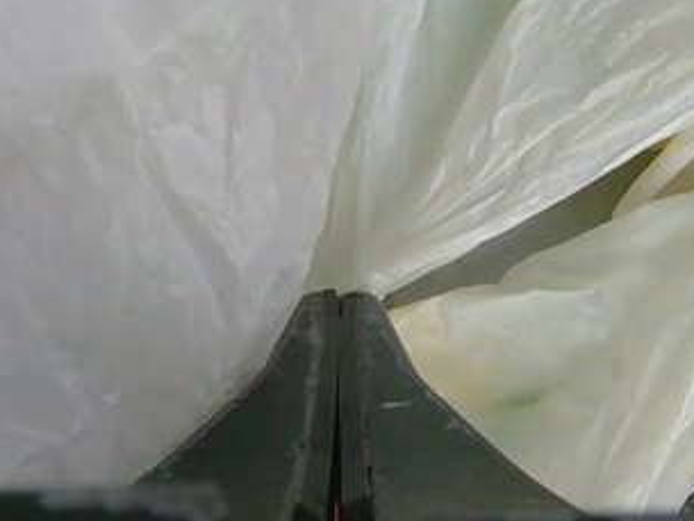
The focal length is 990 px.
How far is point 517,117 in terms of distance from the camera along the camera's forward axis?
0.479 feet

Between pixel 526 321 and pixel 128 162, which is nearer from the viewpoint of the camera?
pixel 128 162

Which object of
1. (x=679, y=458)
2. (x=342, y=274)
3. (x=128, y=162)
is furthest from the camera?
(x=679, y=458)

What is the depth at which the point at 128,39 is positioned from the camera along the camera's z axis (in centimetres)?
11.7

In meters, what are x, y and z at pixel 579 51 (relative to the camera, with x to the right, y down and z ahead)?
(0.035, -0.032, 0.147)

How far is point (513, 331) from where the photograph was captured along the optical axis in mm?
191

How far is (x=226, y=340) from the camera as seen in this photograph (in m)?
0.123

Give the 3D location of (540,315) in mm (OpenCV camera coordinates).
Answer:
(37, 10, 191)

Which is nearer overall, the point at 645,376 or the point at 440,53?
the point at 440,53

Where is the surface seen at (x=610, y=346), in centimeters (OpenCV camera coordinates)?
(5.0, 1.6, 18.9)

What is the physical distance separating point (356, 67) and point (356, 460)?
2.43 inches

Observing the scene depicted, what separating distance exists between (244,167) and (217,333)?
0.021 meters

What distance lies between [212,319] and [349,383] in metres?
0.022

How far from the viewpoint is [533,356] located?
0.627 ft

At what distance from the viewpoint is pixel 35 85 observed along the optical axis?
0.115 meters

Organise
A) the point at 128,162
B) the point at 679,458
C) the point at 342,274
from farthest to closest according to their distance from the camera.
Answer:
1. the point at 679,458
2. the point at 342,274
3. the point at 128,162

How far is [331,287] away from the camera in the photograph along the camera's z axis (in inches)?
5.84

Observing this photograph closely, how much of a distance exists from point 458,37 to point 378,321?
5.4cm

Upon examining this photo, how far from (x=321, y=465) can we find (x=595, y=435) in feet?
0.356

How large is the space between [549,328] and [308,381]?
0.303 ft

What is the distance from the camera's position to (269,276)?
12.6 centimetres

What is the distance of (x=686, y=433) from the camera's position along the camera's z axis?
177 millimetres
